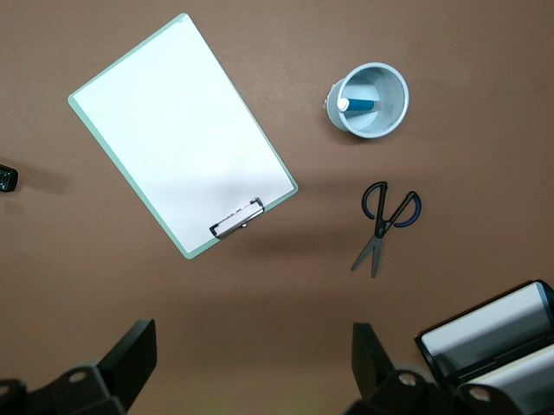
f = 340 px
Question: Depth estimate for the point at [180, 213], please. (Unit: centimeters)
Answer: Approx. 54.2 cm.

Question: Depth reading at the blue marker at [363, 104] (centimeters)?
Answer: Approx. 43.9 cm.

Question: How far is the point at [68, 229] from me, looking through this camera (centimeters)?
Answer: Approx. 54.7 cm.

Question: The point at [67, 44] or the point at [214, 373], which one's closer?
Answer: The point at [67, 44].

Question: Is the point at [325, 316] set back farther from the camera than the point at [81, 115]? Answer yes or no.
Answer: Yes.

